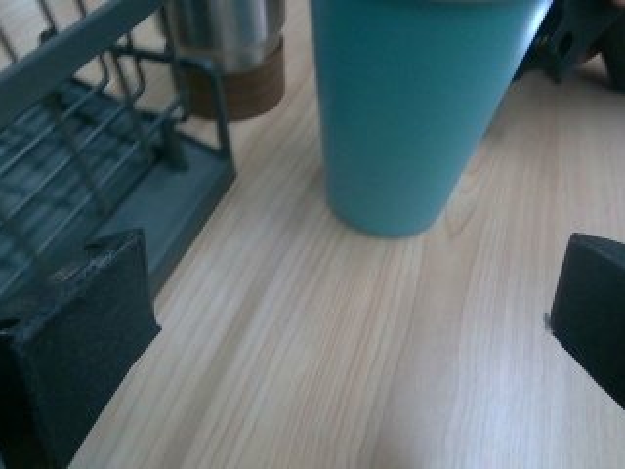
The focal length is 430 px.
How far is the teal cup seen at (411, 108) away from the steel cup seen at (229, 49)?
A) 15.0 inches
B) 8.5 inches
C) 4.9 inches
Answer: C
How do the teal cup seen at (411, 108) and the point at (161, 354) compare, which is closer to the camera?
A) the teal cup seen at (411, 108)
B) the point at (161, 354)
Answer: A
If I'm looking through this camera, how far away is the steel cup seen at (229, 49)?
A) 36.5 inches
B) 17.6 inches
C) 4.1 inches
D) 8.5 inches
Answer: D
